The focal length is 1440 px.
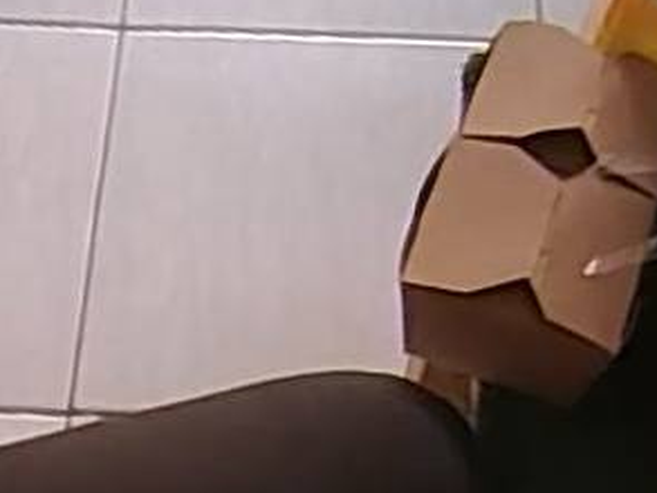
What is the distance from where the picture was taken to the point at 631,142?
25.61 inches

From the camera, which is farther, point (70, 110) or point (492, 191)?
point (70, 110)

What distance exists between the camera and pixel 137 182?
1.323m

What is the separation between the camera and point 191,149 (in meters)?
1.339

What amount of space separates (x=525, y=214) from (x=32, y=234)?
30.16 inches

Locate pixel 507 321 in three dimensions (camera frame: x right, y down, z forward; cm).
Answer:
(7.7, 3.2, 62.4)

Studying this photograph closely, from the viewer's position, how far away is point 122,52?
1.384m

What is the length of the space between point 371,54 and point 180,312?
1.035ft

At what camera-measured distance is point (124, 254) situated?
4.237 feet

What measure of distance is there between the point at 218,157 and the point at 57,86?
17.8cm

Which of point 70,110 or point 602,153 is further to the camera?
point 70,110

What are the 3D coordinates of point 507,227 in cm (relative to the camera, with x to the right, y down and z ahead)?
(7.8, -0.8, 62.6)

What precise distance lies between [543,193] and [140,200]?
2.401ft

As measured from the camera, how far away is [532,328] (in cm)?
62.0

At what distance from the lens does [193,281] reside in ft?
4.180

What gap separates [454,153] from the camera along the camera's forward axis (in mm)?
656

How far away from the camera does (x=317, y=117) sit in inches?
53.03

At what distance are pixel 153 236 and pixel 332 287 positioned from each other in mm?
174

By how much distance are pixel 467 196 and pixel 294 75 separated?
2.462 feet

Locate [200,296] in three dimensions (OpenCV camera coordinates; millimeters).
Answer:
(-113, 44, 1267)
